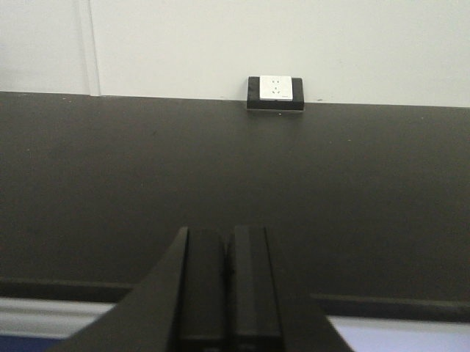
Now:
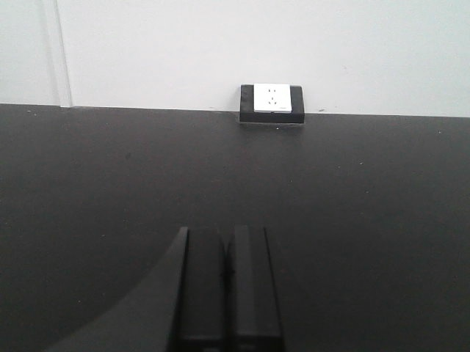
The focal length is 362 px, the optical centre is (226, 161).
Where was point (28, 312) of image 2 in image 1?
[96, 229]
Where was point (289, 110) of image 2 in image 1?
[290, 98]
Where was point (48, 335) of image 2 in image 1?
[113, 241]
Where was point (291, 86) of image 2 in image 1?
[293, 78]
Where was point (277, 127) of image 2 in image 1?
[279, 114]
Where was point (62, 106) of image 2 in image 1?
[91, 95]
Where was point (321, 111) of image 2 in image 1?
[319, 100]
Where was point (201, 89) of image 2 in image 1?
[213, 80]
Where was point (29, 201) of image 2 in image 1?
[80, 163]
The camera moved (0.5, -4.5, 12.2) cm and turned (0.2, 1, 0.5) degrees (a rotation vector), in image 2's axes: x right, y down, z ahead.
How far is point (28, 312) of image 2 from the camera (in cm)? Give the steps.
Same point in image 1: (96, 229)
Lens distortion: small
With the camera's turn undone = (96, 229) rotated by (-0.2, -1, -0.5) degrees = (89, 232)
Disparity in y = 232 - 312 = -80 px
Pixels from centre = 232 - 161 = 71 px
Depth = (focal length * move down - pixels from centre * move ahead) / disparity = (362 * (-4.5) - 71 * 12.2) / (-80) = (-1629 - 866.2) / (-80) = -2495.2 / (-80) = 31.2 cm
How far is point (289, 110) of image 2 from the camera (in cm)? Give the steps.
Same point in image 1: (290, 98)
Lens distortion: small
With the camera's turn undone = (290, 98) rotated by (-0.2, -1, -0.5) degrees = (283, 99)
Disparity in y = 99 - 110 = -11 px
Pixels from centre = 99 - 161 = -62 px
Depth = (focal length * move down - pixels from centre * move ahead) / disparity = (362 * (-4.5) - (-62) * 12.2) / (-11) = (-1629 - (-756.4)) / (-11) = -872.6 / (-11) = 79.3 cm
